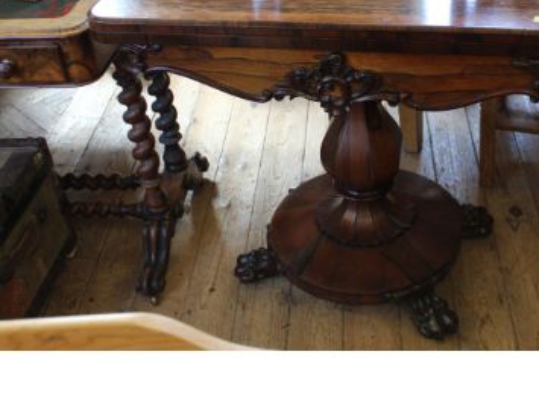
* **farther target (the carved rosewood card table at 359,66, the carved claw foot at 155,257):** the carved claw foot
* **farther target (the table apron, the carved pedestal column):** the carved pedestal column
* **farther target (the point at 410,316, the point at 178,25):** the point at 410,316
* **farther target (the point at 401,81, the point at 453,228):** the point at 453,228
* **the carved rosewood card table at 359,66 distance from the carved claw foot at 155,257:** 75 centimeters
* **3D dist the table apron at 375,67 to the point at 453,228:** 62 centimeters
